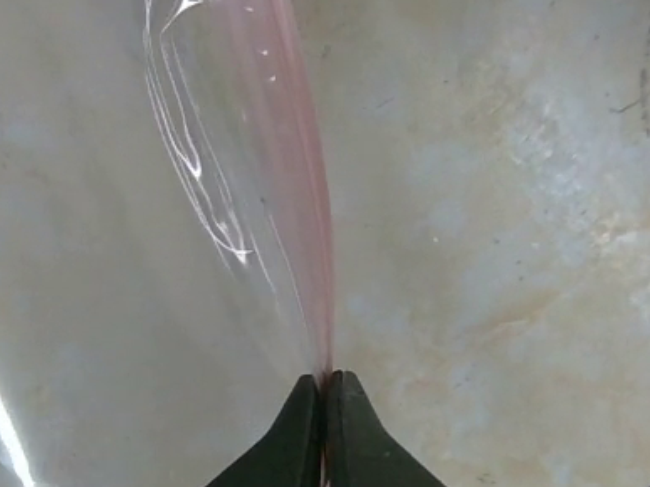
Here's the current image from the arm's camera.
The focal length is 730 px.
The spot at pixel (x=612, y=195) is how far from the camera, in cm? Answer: 20 cm.
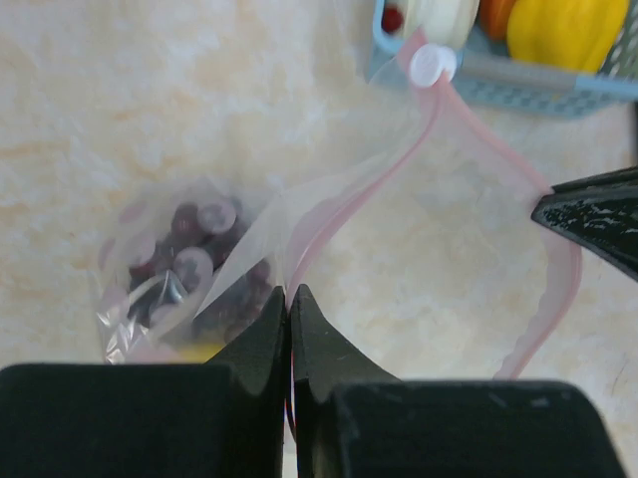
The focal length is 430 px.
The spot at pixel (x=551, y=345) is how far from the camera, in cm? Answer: 38 cm.
